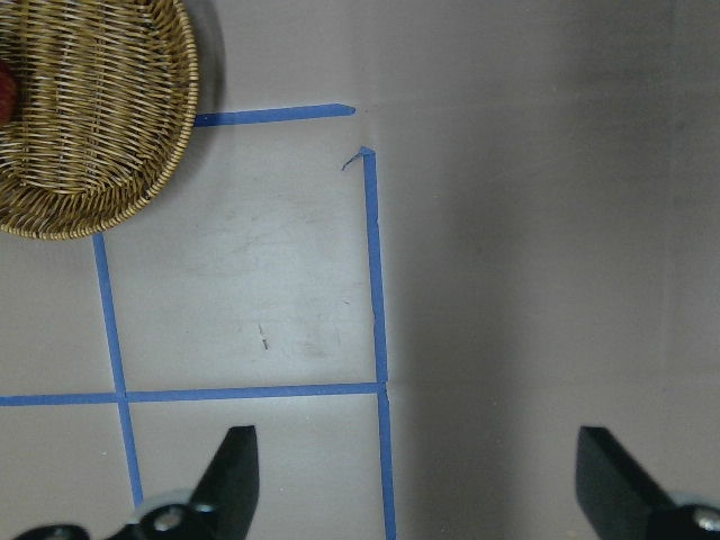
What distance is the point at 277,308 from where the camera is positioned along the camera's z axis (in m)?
0.459

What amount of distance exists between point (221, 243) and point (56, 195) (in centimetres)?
14.4

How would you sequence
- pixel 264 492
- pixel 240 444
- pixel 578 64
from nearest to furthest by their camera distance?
pixel 240 444
pixel 578 64
pixel 264 492

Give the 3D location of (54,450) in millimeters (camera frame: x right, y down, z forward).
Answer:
(-302, 174, 501)

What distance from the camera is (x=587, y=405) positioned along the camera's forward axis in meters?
0.461

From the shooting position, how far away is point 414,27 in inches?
15.92

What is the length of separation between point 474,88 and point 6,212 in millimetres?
392

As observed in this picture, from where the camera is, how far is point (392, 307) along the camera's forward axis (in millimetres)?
452

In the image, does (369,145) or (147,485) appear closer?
(369,145)

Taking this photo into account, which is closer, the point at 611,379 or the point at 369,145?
the point at 369,145

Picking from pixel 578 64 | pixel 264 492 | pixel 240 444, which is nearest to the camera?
pixel 240 444

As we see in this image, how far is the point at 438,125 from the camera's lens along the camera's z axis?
419mm

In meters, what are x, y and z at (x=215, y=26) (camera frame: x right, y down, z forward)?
(-0.122, -0.191, 0.413)

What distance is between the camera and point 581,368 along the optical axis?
0.454 meters

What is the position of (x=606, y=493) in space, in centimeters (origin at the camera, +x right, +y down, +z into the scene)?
(5.4, 5.1, 11.8)

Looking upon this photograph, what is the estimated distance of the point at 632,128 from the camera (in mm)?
410

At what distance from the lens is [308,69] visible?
416 mm

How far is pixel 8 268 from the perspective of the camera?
464mm

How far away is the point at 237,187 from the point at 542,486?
38.0cm

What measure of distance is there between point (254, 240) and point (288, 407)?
0.155m

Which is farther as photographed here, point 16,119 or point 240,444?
point 16,119

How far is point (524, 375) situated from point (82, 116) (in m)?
0.431

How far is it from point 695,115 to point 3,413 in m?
0.659
